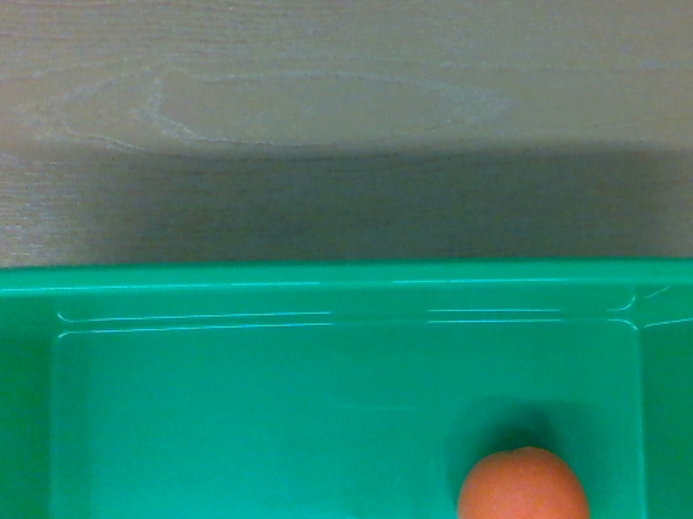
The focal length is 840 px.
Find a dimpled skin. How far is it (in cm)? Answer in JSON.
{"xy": [524, 508], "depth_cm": 43.7}
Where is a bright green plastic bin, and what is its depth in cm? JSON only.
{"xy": [386, 281], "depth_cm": 37.3}
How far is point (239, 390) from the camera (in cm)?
49.4
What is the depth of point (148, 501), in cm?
48.8
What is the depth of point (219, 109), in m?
0.503
